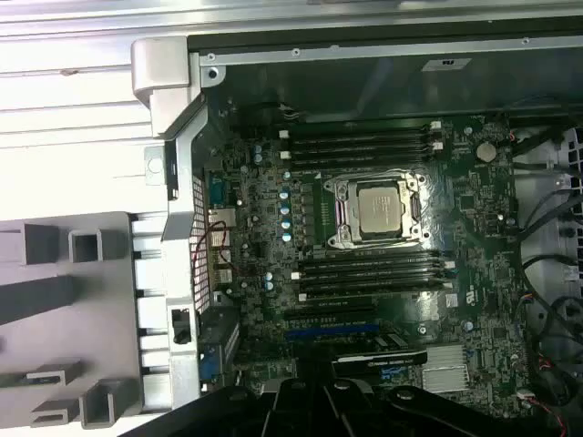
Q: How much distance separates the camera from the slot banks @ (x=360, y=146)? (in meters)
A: Roughly 0.360 m.
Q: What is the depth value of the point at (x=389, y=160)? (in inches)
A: Roughly 14.2 in.
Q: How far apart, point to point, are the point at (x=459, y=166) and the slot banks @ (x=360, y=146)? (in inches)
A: Roughly 4.1 in.
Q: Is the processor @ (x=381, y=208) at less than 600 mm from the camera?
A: Yes.
